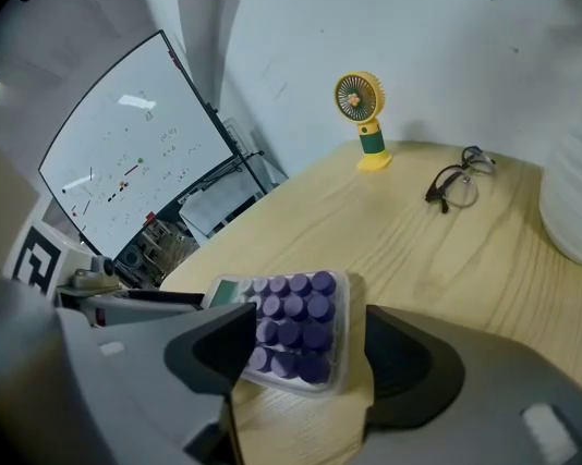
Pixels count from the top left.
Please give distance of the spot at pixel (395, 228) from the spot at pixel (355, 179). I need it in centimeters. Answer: 12.4 centimeters
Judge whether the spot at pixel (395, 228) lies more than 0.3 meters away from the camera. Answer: no
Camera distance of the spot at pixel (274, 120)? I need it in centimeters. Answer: 65.9 centimeters
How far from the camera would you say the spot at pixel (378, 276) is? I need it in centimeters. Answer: 12.2 centimeters
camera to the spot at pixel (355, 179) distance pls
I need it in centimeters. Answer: 23.6 centimeters
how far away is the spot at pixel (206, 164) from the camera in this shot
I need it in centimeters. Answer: 80.0 centimeters
